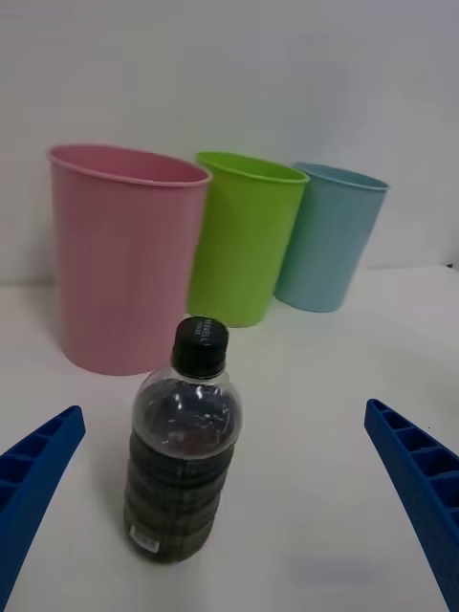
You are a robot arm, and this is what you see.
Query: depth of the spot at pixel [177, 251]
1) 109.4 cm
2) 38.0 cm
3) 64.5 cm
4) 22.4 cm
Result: 2
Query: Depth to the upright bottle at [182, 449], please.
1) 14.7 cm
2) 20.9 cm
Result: 2
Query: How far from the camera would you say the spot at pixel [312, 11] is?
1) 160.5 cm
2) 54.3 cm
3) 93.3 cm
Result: 2
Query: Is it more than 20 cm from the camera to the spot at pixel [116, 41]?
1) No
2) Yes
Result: 2
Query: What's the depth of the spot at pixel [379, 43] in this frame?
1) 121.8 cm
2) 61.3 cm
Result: 2
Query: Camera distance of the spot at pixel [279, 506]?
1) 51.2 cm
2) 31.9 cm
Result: 2
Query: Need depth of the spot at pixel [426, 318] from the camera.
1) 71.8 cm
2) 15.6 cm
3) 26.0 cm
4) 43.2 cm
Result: 1
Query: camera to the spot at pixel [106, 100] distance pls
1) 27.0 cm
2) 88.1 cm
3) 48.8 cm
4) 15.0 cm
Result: 3
